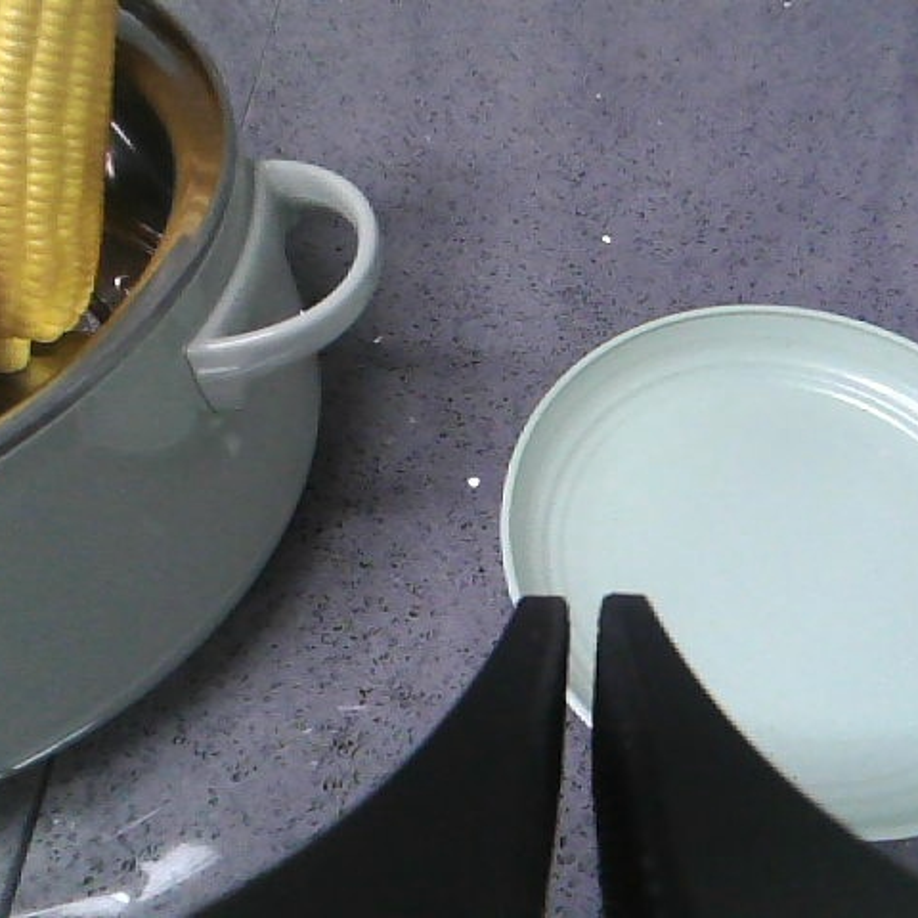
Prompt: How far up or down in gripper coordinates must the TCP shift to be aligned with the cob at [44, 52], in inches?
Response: The up/down offset of the cob at [44, 52] from the tool axis, in the gripper's frame, is 2.9 inches up.

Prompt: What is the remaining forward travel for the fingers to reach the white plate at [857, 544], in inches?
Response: The white plate at [857, 544] lies ahead of the gripper tips, along the gripper axis, by 7.9 inches.

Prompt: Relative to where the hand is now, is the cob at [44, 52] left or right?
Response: To grasp the cob at [44, 52], the jaws have to slide left.

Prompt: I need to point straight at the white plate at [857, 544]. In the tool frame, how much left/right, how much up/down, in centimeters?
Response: The in-plane displacement from the gripper axis to the white plate at [857, 544] amounts to 9.8 centimeters to the right and 8.8 centimeters down.

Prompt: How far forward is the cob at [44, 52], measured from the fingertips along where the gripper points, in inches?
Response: The axial distance from the jaws to the cob at [44, 52] is 7.0 inches.

